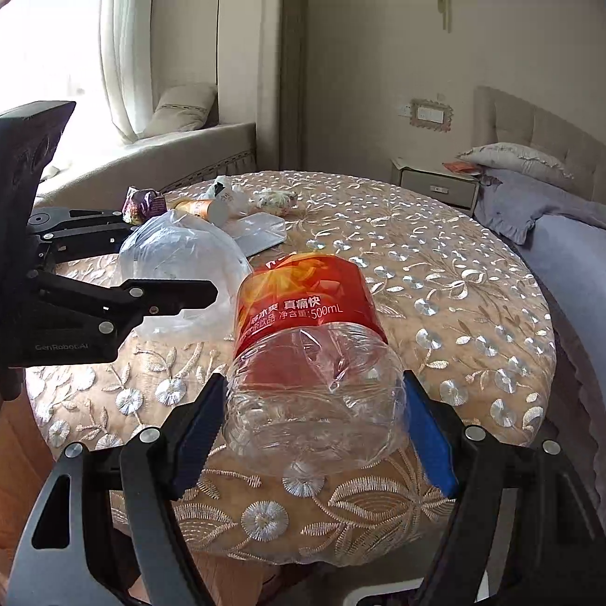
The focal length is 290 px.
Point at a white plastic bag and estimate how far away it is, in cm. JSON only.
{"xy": [177, 244], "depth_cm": 14.5}
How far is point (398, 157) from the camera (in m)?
1.589
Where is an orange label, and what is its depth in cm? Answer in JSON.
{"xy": [312, 289], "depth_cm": 12.4}
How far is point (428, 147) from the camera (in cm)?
150.7
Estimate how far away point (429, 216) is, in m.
0.472
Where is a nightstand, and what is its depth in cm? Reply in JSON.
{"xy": [454, 190], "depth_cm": 134.3}
